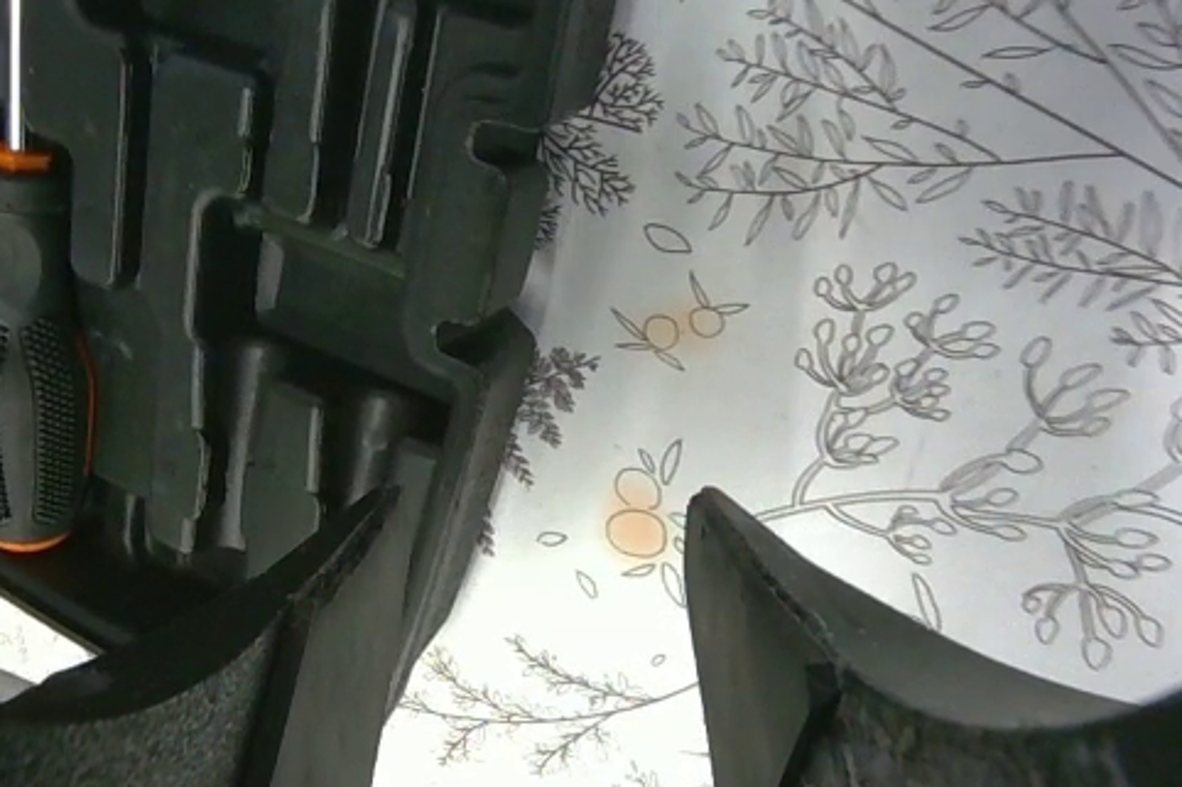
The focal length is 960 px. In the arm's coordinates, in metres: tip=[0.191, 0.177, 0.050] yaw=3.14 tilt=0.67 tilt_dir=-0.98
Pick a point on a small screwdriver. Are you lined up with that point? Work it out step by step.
Small screwdriver: pixel (18, 371)
Going straight down, the gripper lands at: (639, 415)
Gap right in the picture ≈ -0.131 m
Gap up in the picture ≈ 0.003 m
Picture right, in the arm's axes = (cos(yaw), sin(yaw)) = (cos(3.14), sin(3.14)) = (-1.000, 0.002)
Picture up, in the arm's axes = (-sin(yaw), cos(yaw)) = (-0.002, -1.000)
Move = gap right · picture right + gap up · picture up = -0.131 · (-1.000, 0.002) + 0.003 · (-0.002, -1.000) = (0.131, -0.003) m
Goal = tip + move = (0.191, 0.177) + (0.131, -0.003) = (0.322, 0.174) m
Length of the move = √(0.131² + (-0.003)²) = 0.131 m
Lined up (within 0.02 m)? 0.131 ≥ 0.02, so no
